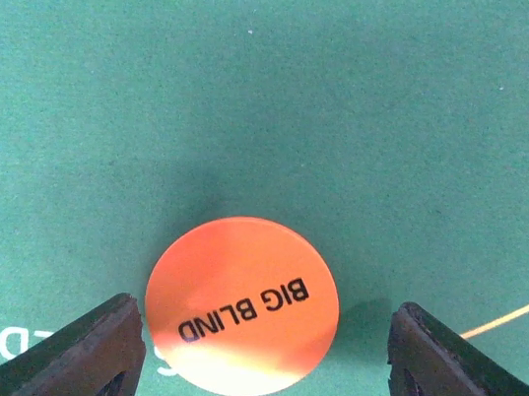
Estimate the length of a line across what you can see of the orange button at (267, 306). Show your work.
Actual size ~ 4.8 cm
Endpoints: (146, 306), (338, 306)
Apparent size = 338 - 146 = 192 px
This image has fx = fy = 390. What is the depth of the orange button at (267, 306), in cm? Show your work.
Depth = focal length * actual size / apparent size = 390 * 4.8 / 192 = 9.8 cm
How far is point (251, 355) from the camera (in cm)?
9.8
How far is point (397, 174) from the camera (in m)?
0.094
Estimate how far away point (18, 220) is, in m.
0.098
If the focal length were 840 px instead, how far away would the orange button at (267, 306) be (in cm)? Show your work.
Depth = focal length * actual size / apparent size = 840 * 4.8 / 192 = 21.0 cm
